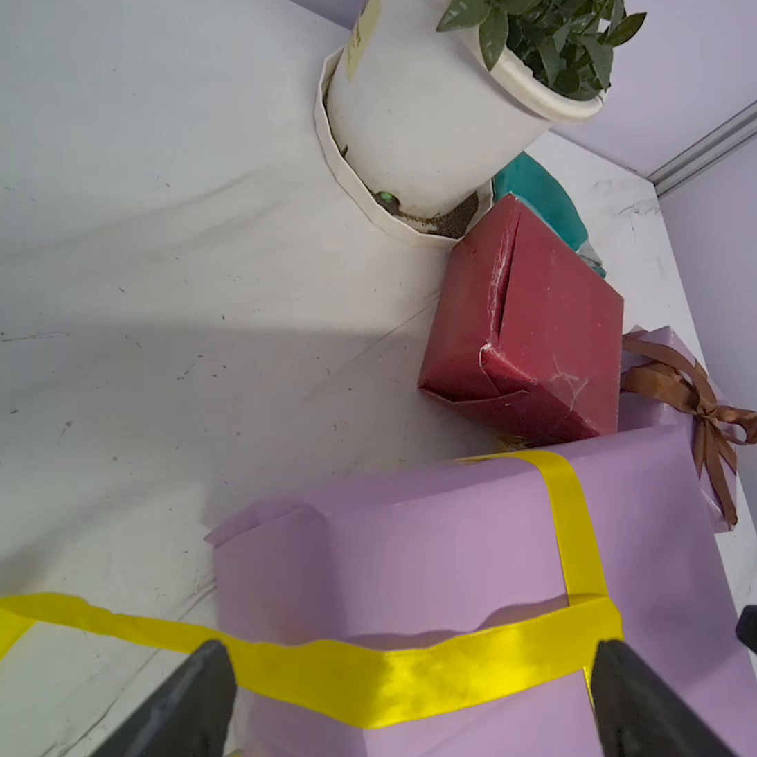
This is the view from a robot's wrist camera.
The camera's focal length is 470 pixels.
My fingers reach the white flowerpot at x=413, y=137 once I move 0.5 centimetres to the left, 9.6 centimetres up and 28.5 centimetres forward.
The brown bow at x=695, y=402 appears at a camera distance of 40.4 centimetres.
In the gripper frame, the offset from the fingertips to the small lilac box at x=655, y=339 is 21.4 centimetres to the right, 5.5 centimetres down and 34.2 centimetres forward.
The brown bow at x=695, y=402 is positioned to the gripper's right.
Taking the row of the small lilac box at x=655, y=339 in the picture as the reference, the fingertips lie below it.
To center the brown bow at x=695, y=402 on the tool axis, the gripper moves 23.8 centimetres to the right and 9.4 centimetres down.
